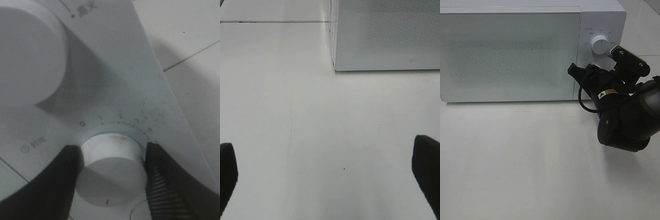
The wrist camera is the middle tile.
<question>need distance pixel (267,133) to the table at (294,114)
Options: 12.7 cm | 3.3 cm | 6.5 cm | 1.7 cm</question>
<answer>6.5 cm</answer>
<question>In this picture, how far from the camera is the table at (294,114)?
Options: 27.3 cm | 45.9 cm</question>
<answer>45.9 cm</answer>
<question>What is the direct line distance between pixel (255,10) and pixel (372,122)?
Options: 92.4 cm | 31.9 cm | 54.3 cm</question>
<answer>54.3 cm</answer>
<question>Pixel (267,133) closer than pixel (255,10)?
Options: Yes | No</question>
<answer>Yes</answer>
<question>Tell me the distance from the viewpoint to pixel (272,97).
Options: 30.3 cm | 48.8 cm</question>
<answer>48.8 cm</answer>
